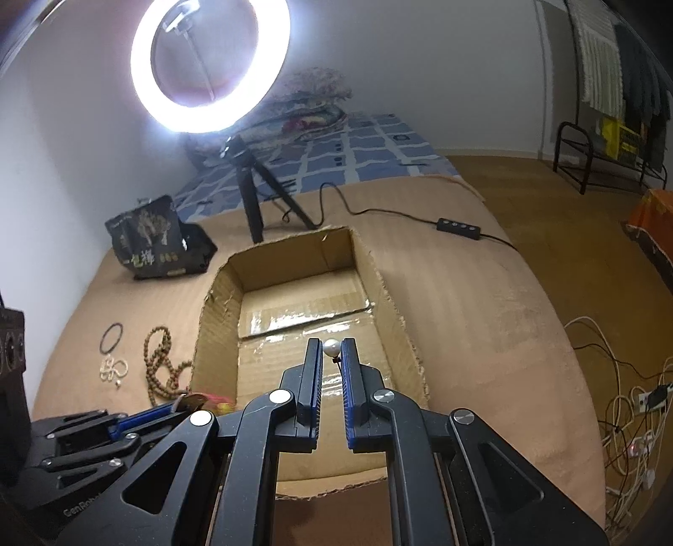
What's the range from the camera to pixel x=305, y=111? Around 89.6 cm.
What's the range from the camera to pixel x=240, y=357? Around 26.4 cm.
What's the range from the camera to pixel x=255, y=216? Around 35.4 cm.
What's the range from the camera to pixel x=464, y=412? Around 6.7 cm.
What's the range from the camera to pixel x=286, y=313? Around 29.5 cm.
